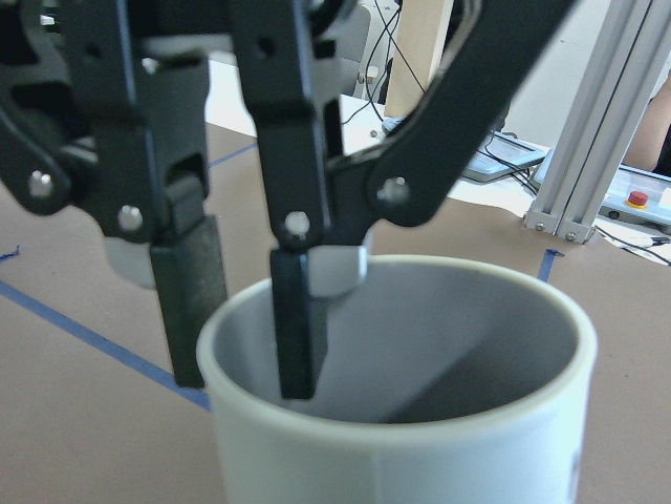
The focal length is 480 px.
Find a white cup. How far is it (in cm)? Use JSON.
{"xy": [451, 399], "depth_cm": 15.5}
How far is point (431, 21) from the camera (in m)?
1.09
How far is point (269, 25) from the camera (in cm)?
8.2
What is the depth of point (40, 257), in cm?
40.3
